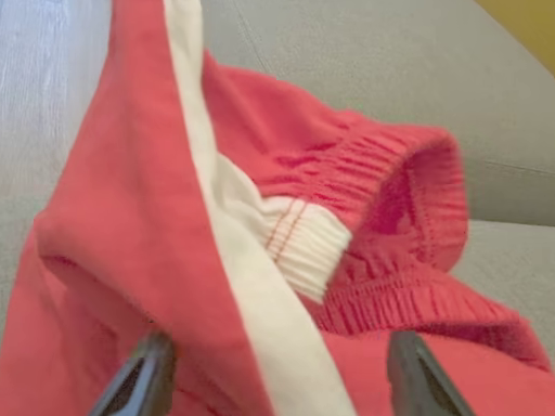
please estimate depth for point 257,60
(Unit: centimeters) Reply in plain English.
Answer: Point 257,60 has a depth from the camera of 56.4 centimeters.
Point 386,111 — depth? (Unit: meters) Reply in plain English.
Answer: The distance between the lens and point 386,111 is 0.547 meters.
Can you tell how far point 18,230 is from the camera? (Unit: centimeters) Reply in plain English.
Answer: Along the camera's viewing axis, point 18,230 is 29.5 centimeters out.
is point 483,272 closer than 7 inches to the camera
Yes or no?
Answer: No.
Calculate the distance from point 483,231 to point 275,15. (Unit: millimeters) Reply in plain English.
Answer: The vector from point 483,231 to point 275,15 has a length of 361 millimeters.
